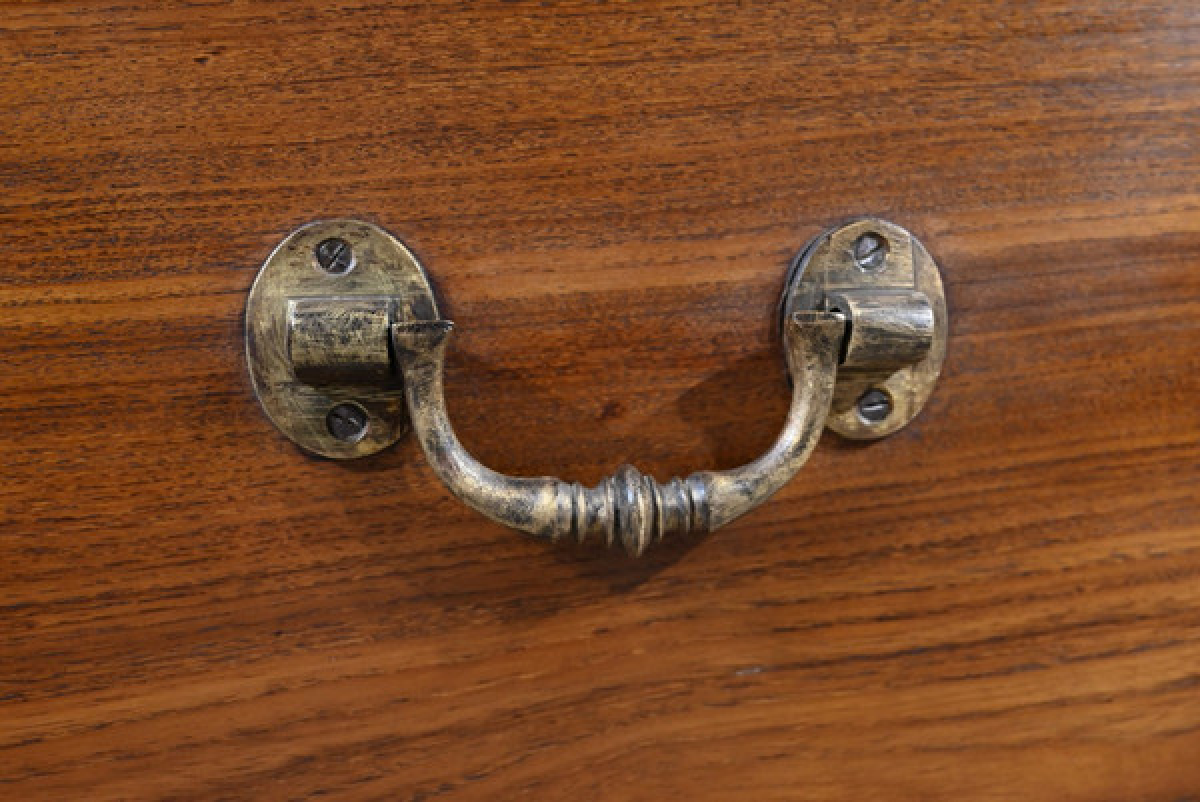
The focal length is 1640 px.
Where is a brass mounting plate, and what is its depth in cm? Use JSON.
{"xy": [343, 283], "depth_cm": 31.0}
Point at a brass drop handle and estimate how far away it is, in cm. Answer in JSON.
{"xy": [403, 341], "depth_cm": 29.5}
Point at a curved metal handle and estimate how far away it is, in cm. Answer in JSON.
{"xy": [629, 485], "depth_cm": 30.3}
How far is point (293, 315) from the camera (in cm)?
30.2
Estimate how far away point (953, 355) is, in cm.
33.4
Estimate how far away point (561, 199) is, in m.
0.313
